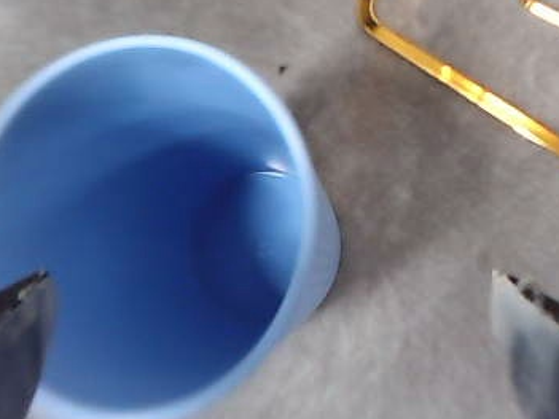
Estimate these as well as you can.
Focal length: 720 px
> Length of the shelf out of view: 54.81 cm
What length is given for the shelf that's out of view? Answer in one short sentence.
The shelf's length is given as 54.81 cm.
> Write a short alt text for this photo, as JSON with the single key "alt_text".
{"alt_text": "A blue cup seen from above on a grey surface, with part of a shiny gold frame nearby and gripper tips at the edges"}
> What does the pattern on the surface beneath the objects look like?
Mottled, with soft uneven patches
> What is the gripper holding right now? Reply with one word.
Nothing
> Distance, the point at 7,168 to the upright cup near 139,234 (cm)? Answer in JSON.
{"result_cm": 6.0}
